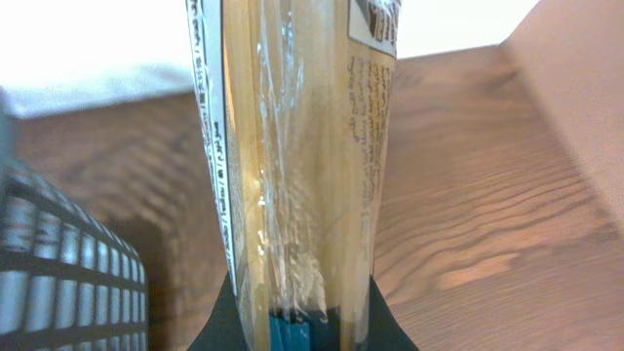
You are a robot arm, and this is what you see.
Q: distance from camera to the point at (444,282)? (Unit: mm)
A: 385 mm
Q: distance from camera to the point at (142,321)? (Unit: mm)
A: 322 mm
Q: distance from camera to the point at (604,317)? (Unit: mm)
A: 382 mm
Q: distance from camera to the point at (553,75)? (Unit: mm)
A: 476 mm
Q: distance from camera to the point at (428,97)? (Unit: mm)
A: 492 mm
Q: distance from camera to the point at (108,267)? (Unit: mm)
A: 273 mm
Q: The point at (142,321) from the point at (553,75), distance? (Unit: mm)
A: 639 mm
